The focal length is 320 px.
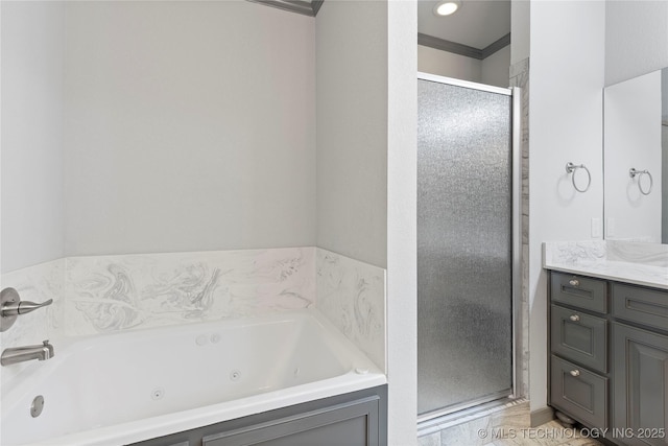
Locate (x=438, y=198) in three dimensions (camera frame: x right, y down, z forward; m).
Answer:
(0.57, -0.13, 1.76)

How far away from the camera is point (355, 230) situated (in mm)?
1490

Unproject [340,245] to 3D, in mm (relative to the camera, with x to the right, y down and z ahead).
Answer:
(35, 118, 1653)

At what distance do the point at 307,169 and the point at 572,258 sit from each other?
1794 millimetres

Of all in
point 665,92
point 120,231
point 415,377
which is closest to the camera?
point 415,377

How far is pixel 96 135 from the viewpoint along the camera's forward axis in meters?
1.60

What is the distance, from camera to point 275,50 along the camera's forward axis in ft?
6.40

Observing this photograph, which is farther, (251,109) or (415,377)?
(251,109)

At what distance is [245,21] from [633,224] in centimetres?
274

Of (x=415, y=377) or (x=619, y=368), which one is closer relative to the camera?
(x=415, y=377)

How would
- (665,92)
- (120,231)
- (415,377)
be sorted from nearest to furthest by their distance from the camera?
(415,377) < (120,231) < (665,92)

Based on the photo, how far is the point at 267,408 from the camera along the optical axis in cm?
104

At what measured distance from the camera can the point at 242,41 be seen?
1.88 m

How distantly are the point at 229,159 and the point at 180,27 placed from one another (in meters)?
0.74

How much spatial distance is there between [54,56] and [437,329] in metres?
2.30

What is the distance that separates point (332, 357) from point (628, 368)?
1505 mm

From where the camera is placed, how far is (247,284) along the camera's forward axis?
1.89 meters

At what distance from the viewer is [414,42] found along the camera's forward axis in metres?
1.24

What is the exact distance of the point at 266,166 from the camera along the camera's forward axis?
1938mm

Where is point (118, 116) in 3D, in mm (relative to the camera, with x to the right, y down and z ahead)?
(-1099, -543, 1638)

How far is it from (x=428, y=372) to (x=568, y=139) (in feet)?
5.58

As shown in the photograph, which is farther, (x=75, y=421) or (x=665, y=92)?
(x=665, y=92)

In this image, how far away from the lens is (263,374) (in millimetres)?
1757
